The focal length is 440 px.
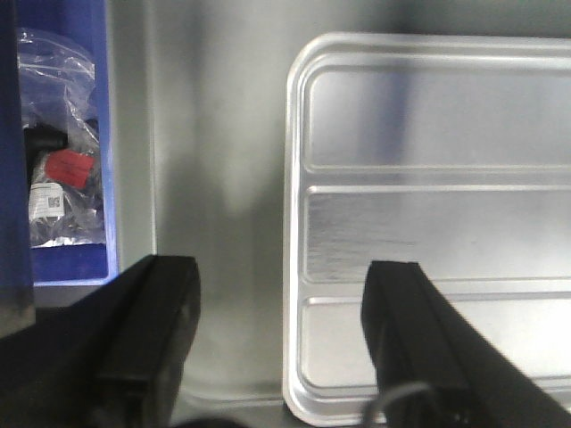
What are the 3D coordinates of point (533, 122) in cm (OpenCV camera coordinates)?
(9.7, -2.7, 16.9)

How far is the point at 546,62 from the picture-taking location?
167 mm

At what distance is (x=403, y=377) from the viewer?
0.077m

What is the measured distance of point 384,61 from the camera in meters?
0.164

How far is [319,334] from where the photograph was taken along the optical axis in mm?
180

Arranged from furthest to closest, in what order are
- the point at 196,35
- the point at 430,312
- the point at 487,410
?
1. the point at 196,35
2. the point at 430,312
3. the point at 487,410

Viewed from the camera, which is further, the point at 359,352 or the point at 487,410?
the point at 359,352

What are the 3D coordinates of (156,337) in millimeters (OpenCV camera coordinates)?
(-22, 26, 81)

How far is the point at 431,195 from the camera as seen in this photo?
0.564ft

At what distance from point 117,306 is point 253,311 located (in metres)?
0.102

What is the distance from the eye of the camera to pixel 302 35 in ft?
0.541

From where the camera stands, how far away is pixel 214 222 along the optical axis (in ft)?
0.577

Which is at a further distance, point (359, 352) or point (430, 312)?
point (359, 352)

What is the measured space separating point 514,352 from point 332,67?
0.452 feet

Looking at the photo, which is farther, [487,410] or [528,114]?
[528,114]

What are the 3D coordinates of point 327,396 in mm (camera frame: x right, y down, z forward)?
(21, 82, 180)

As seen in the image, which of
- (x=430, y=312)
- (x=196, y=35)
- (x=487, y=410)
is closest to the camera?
(x=487, y=410)

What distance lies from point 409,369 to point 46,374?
0.056 meters

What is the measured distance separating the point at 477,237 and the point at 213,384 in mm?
122

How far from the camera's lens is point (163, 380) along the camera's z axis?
0.267ft

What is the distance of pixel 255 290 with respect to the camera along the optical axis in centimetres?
18.1

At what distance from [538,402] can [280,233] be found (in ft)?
0.391

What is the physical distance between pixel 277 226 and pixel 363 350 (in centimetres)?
6.2
